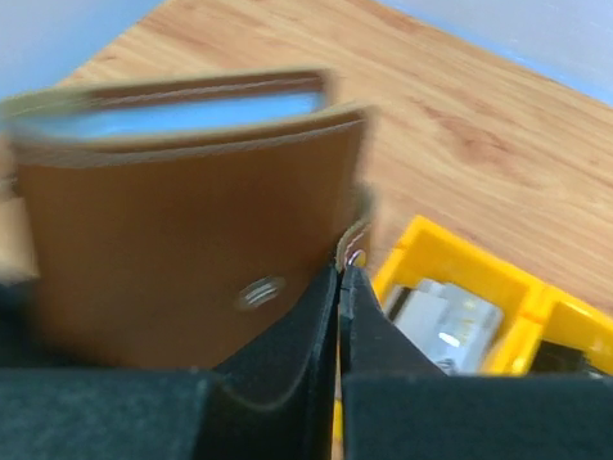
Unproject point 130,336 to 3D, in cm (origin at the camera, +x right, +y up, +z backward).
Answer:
(-4.1, -2.5, -13.7)

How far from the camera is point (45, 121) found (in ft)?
0.360

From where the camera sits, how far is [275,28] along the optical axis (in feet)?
2.230

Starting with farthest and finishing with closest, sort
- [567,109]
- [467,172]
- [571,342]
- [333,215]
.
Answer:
[567,109]
[467,172]
[571,342]
[333,215]

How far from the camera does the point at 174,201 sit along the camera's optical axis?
0.377ft

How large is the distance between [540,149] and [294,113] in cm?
53.6

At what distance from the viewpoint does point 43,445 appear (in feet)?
0.110

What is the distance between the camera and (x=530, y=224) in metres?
0.543

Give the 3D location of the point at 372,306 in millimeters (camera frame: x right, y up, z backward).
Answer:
(14, -15, -112)

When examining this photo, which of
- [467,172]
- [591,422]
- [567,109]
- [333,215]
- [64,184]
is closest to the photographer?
[591,422]

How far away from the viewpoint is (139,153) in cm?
10.7

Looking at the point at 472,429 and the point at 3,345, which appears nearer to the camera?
the point at 472,429

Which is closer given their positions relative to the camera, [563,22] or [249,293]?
[249,293]

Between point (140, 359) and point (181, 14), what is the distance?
2.077 feet

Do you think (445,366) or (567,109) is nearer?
(445,366)

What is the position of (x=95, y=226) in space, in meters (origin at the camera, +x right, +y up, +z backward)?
(-0.041, 0.001, -0.114)

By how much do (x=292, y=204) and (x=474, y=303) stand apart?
15.20 inches

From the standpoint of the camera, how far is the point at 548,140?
1.957ft

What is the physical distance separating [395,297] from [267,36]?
0.373m

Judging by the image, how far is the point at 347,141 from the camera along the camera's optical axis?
0.393 ft

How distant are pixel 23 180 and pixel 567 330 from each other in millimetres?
430

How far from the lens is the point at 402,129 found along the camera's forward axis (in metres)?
0.603

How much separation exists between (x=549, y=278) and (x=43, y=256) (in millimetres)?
489
